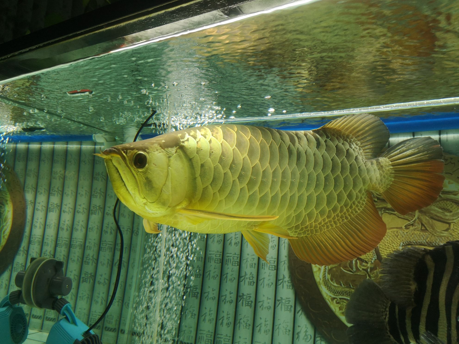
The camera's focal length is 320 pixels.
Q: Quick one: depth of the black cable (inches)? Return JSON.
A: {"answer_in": 20.7}
